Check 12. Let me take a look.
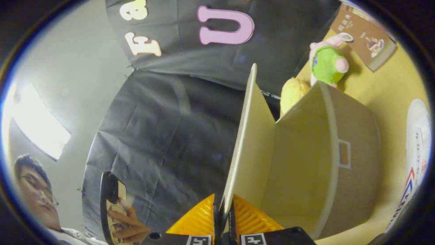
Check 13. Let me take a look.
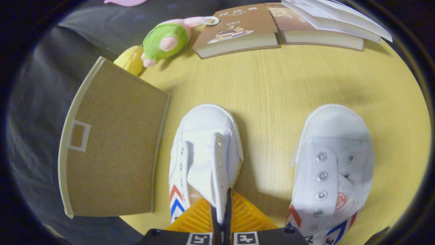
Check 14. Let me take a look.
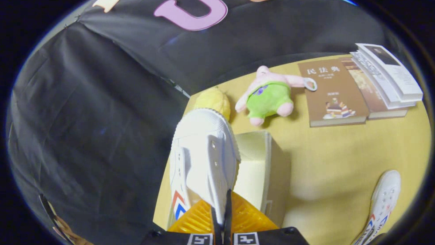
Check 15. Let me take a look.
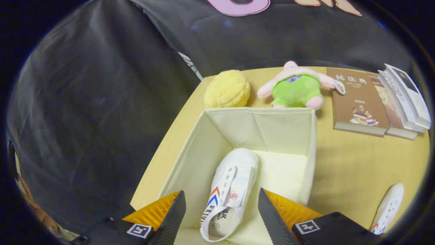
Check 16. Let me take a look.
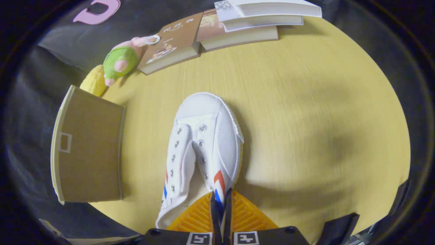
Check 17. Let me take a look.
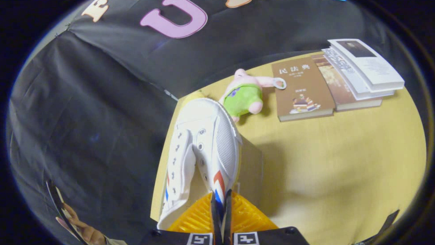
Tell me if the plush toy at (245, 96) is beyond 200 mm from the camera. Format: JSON {"estimate": true}
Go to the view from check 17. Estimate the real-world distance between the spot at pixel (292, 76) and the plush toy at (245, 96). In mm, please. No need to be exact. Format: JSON {"estimate_mm": 192}
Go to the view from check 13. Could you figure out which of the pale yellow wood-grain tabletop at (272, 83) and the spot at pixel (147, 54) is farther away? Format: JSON {"estimate": "spot at pixel (147, 54)"}
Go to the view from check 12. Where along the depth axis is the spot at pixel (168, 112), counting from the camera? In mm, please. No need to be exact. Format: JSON {"estimate_mm": 983}
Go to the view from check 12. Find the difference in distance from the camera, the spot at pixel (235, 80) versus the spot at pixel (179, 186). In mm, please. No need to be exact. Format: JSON {"estimate_mm": 268}
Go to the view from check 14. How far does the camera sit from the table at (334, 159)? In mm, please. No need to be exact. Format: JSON {"estimate_mm": 244}
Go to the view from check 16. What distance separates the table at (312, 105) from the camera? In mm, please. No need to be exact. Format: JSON {"estimate_mm": 178}
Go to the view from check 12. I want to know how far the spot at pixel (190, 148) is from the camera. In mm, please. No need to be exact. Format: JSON {"estimate_mm": 867}
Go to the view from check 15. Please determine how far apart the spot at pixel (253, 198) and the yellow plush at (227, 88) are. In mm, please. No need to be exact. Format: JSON {"estimate_mm": 352}
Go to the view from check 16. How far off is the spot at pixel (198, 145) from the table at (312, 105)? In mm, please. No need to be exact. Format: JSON {"estimate_mm": 170}
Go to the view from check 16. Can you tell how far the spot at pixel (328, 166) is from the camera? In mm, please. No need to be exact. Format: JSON {"estimate_mm": 144}
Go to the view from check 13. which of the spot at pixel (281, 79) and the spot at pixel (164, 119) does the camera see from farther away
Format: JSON {"estimate": "spot at pixel (164, 119)"}
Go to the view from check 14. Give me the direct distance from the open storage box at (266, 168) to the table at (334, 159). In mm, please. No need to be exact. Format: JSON {"estimate_mm": 214}
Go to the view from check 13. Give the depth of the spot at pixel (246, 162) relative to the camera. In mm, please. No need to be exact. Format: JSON {"estimate_mm": 177}
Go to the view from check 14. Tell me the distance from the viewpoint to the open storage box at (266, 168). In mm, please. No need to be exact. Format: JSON {"estimate_mm": 180}
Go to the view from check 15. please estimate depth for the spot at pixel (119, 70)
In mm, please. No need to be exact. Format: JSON {"estimate_mm": 563}
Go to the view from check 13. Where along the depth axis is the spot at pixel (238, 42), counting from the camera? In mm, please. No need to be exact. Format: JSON {"estimate_mm": 230}
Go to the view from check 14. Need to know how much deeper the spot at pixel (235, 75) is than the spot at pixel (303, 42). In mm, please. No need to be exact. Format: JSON {"estimate_mm": 295}
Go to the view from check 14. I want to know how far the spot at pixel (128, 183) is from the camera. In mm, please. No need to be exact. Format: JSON {"estimate_mm": 611}
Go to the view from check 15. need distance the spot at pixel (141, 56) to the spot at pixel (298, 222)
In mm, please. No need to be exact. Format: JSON {"estimate_mm": 895}
